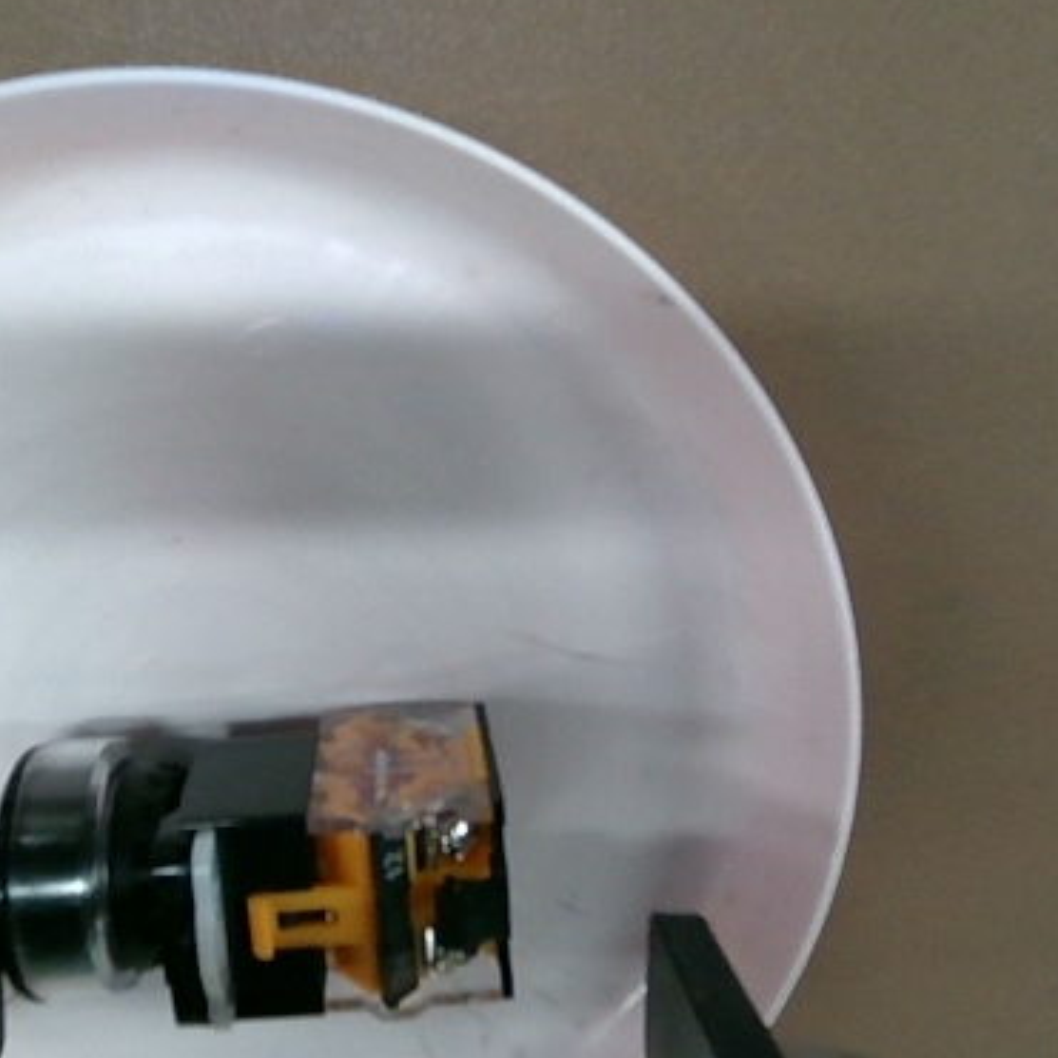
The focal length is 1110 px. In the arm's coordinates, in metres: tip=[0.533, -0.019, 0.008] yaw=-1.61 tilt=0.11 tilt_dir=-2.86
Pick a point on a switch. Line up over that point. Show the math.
Switch: pixel (272, 876)
Going straight down, the gripper lands at: (333, 939)
Offset right in the image ~ -0.007 m
Offset up in the image ~ 0.023 m
Image right, in the arm's axes = (cos(yaw), sin(yaw)) = (cos(-1.61), sin(-1.61)) = (-0.039, -0.999)
Image up, in the arm's axes = (-sin(yaw), cos(yaw)) = (0.999, -0.039)
Move = offset right * image right + offset up * image up = -0.007 * (-0.039, -0.999) + 0.023 * (0.999, -0.039) = (0.023, 0.006) m
New position = tip + move = (0.533, -0.019) + (0.023, 0.006) = (0.556, -0.013) m
Length of the move = sqrt(0.023**2 + 0.006**2) = 0.024 m
Lined up to begin with (within 0.02 m)? 0.024 >= 0.02, so no
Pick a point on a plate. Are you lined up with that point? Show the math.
Plate: pixel (172, 363)
Going straight down, the gripper lands at: (333, 939)
Offset right in the image ~ -0.021 m
Offset up in the image ~ 0.084 m
Image right, in the arm's axes = (cos(yaw), sin(yaw)) = (cos(-1.61), sin(-1.61)) = (-0.039, -0.999)
Image up, in the arm's axes = (-sin(yaw), cos(yaw)) = (0.999, -0.039)
Move = offset right * image right + offset up * image up = -0.021 * (-0.039, -0.999) + 0.084 * (0.999, -0.039) = (0.085, 0.018) m
New position = tip + move = (0.533, -0.019) + (0.085, 0.018) = (0.618, -0.001) m
Length of the move = sqrt(0.085**2 + 0.018**2) = 0.087 m
Lined up (within 0.02 m)? 0.087 >= 0.02, so no
